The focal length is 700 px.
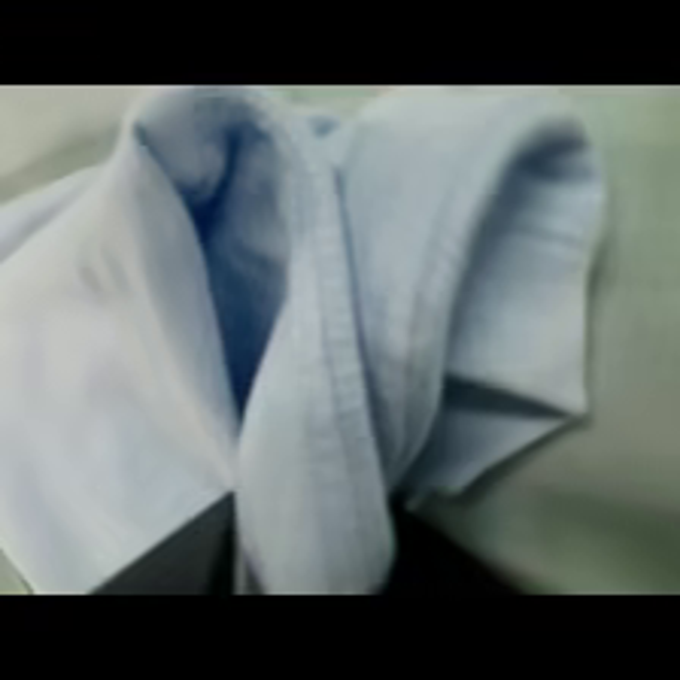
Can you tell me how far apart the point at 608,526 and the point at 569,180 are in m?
0.07

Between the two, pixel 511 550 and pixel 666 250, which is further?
pixel 511 550

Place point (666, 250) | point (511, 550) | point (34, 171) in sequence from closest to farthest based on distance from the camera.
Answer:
1. point (666, 250)
2. point (511, 550)
3. point (34, 171)

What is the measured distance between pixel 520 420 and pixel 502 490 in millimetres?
21

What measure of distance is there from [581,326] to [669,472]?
1.26 inches

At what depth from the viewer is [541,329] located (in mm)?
127

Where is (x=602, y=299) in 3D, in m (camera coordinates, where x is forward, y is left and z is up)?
(0.123, -0.054, 0.014)

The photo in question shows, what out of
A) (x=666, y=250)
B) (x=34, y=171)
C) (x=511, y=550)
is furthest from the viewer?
(x=34, y=171)

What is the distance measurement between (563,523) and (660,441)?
2.8 cm

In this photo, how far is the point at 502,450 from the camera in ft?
0.46

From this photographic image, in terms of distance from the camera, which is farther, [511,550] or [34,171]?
[34,171]

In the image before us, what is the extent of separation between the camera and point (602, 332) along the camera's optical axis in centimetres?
12.5

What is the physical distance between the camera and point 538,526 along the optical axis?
149mm

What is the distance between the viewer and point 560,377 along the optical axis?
12.8 cm

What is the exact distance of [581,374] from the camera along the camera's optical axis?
12.7 centimetres

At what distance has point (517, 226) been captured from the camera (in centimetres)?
12.4

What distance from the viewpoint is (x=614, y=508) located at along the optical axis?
0.14 meters

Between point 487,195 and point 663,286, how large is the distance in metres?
0.03

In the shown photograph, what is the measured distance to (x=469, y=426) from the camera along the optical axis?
13.8cm

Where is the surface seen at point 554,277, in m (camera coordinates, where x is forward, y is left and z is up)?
(0.125, -0.046, 0.018)

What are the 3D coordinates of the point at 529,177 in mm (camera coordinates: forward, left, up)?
(121, -41, 35)

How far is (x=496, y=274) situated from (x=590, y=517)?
0.05m
